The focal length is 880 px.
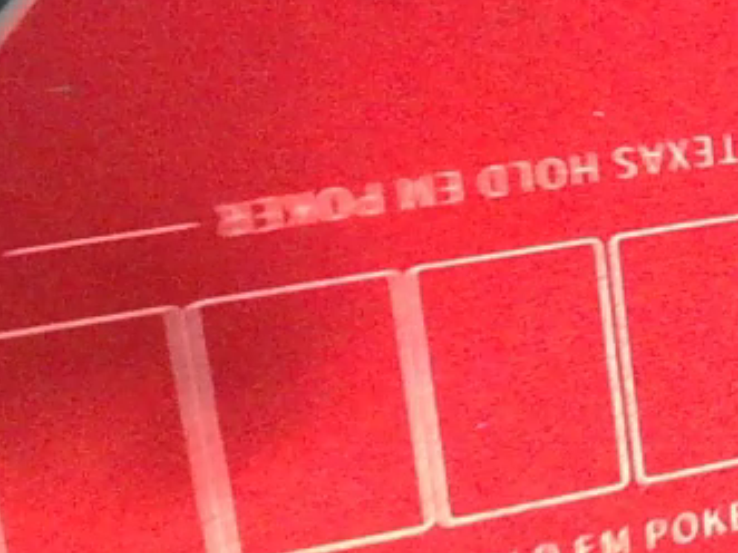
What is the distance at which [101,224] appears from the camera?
0.455 ft

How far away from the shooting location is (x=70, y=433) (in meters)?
0.138

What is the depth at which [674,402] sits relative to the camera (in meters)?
0.159

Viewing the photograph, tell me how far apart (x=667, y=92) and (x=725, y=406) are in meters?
0.058

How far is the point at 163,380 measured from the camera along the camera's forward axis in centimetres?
14.1

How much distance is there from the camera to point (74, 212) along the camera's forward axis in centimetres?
13.8

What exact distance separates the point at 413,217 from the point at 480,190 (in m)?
0.013

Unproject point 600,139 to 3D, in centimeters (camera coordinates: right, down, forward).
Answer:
(4.0, -2.4, 15.5)

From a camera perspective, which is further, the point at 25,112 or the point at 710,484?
the point at 710,484

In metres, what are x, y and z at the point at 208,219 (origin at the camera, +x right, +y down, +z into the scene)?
(-0.026, -0.009, 0.142)

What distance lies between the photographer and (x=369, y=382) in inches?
5.82

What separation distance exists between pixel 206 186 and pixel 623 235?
7.3cm

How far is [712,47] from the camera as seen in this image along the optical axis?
0.159m

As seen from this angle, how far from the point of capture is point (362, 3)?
147mm

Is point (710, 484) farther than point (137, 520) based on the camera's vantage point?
Yes

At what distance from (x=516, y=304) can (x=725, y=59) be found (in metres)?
0.058

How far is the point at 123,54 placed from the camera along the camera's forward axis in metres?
0.139

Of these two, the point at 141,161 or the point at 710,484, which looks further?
the point at 710,484

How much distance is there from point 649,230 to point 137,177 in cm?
8.9

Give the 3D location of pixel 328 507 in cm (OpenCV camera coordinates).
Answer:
(-0.7, 3.9, 14.7)

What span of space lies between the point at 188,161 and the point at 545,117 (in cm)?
6.1
